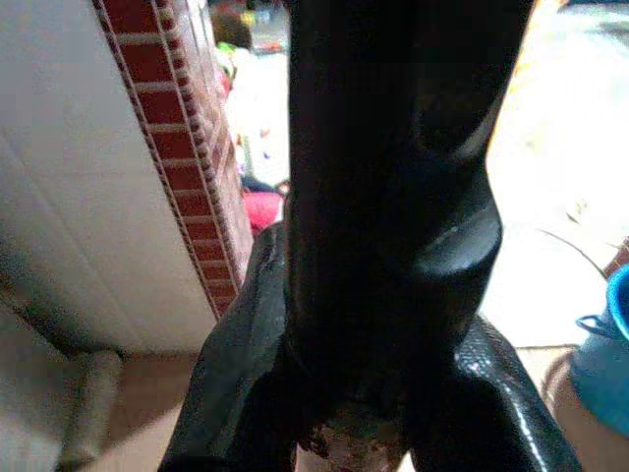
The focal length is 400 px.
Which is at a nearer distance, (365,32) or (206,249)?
(365,32)

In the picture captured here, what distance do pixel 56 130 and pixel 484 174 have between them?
22.15 inches

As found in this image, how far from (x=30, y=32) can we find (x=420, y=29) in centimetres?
50.6

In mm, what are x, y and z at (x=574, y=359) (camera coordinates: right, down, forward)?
(541, 263, 836)

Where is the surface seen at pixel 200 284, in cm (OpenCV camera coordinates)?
(-20.6, 8.9, 70.6)

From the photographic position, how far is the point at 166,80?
0.426m

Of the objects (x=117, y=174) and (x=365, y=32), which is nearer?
(x=365, y=32)

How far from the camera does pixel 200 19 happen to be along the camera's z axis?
499 millimetres

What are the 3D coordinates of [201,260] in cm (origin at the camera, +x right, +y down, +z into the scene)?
(-18.6, 4.2, 65.0)

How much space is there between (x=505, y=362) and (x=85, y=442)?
2.988ft

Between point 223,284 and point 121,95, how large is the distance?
1.160 ft

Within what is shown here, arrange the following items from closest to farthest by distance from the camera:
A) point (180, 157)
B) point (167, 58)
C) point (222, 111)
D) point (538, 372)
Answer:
point (167, 58) < point (180, 157) < point (222, 111) < point (538, 372)

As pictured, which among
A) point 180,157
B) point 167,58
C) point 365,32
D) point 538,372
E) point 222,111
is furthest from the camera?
point 538,372

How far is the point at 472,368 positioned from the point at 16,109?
1.909ft

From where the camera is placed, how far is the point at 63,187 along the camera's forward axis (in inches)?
21.85

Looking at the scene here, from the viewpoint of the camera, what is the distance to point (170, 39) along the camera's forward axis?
402 mm

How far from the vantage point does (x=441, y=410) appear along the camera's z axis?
0.062m

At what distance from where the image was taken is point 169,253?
2.123 ft

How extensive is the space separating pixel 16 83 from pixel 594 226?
128.3 cm

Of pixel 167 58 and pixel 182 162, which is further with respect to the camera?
pixel 182 162

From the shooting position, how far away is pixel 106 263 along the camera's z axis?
0.677 meters

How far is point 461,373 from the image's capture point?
60 millimetres

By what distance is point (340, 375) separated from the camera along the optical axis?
57mm
